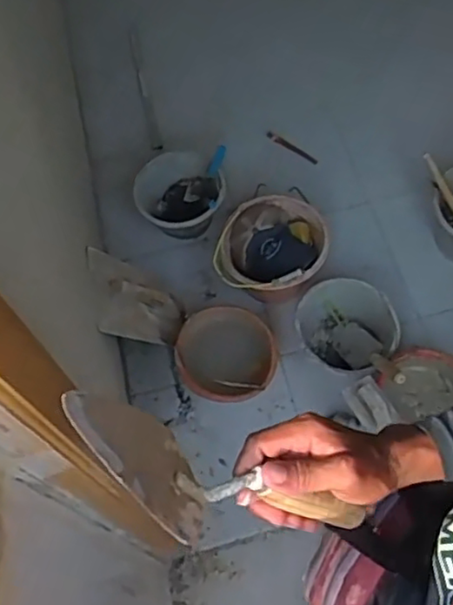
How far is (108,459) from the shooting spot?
15.79 inches

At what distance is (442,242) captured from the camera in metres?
1.71

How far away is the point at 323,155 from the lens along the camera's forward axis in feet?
6.21

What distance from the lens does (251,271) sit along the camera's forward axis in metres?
1.57

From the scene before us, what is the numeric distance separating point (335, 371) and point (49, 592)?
2.422 feet

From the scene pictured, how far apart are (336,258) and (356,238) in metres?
0.08

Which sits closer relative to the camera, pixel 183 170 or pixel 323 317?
pixel 323 317

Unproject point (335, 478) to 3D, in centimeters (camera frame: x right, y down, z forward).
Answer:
(8.1, 12.9, 47.6)

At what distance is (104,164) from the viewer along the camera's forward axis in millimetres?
2028

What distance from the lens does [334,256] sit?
1.81 m

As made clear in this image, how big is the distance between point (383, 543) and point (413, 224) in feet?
4.16

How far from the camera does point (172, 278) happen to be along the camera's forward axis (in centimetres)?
171.4

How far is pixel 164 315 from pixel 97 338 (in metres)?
0.24

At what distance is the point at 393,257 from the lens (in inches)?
70.05

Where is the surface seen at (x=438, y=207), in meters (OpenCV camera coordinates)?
(0.537, -0.239, 1.554)

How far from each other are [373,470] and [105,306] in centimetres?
103.1

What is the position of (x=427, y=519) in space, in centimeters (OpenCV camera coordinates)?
(20.1, 21.5, 64.1)

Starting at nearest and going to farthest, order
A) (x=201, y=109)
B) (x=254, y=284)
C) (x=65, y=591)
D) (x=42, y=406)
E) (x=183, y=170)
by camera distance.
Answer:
(x=42, y=406) < (x=65, y=591) < (x=254, y=284) < (x=183, y=170) < (x=201, y=109)

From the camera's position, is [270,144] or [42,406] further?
[270,144]

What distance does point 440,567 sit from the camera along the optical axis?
19.23 inches

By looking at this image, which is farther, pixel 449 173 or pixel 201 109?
pixel 201 109

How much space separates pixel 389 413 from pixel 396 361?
0.506 ft

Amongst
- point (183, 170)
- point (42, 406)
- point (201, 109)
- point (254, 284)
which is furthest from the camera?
point (201, 109)
